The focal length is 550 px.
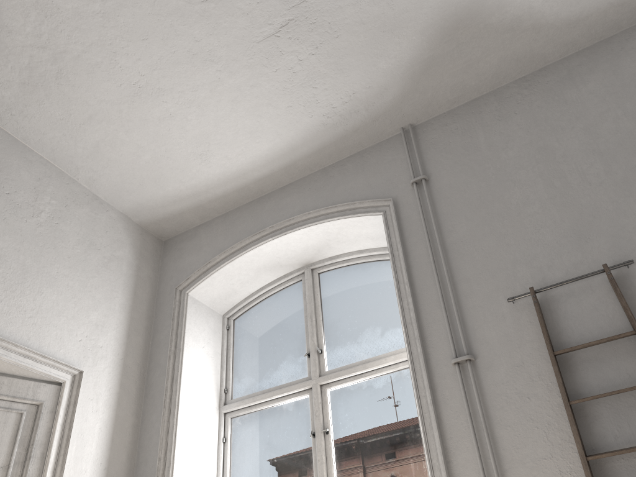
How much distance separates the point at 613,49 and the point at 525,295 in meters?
1.84

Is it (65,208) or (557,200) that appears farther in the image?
(65,208)

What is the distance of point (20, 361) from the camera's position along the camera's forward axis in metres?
3.44

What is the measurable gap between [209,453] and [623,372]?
113 inches

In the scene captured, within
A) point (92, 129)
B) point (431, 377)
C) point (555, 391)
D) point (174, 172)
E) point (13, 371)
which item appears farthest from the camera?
point (174, 172)

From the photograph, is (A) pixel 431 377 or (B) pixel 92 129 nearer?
(A) pixel 431 377

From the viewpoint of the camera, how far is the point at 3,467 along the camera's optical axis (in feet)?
10.6

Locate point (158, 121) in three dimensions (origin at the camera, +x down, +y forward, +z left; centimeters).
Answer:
(-89, 400, 116)

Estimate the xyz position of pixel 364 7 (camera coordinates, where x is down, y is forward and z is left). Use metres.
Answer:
(-1.46, 3.41, -0.29)

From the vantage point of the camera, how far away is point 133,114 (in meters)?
3.94

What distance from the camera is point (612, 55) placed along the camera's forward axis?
11.8 ft

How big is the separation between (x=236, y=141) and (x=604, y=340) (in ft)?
9.27

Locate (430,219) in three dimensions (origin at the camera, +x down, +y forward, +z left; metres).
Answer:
(-0.16, 3.69, -0.76)

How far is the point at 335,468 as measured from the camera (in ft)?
12.2

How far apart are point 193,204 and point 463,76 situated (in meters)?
2.42

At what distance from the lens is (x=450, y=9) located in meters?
3.45

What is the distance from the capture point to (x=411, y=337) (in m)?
3.32

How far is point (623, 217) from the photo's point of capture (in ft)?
9.94

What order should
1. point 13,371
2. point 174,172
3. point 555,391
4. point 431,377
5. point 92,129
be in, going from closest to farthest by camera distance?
1. point 555,391
2. point 431,377
3. point 13,371
4. point 92,129
5. point 174,172

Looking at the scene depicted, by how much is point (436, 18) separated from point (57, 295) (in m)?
3.17

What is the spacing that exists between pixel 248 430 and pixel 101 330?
134 centimetres

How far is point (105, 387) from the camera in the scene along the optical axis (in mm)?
3955

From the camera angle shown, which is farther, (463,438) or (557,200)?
(557,200)
